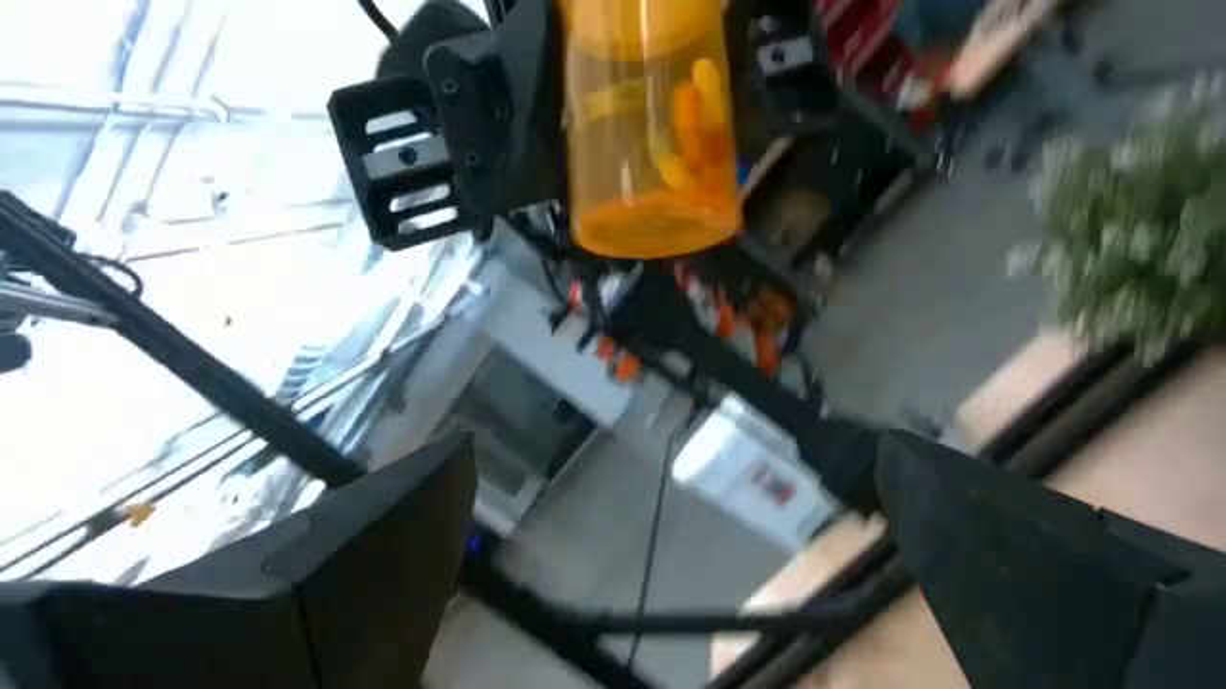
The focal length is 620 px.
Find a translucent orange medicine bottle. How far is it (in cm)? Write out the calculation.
Location: (648, 102)
Edge pixels: (568, 131), (730, 123)
Apparent span = √((730 - 568)² + (131 - 123)²) = 162 px
Real span ≈ 3.8 cm
Depth = focal length · real span / apparent span = 620 · 3.8 / 162 = 14.5 cm
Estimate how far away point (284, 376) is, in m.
4.44
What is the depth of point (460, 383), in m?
5.04
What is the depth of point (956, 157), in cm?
388.9
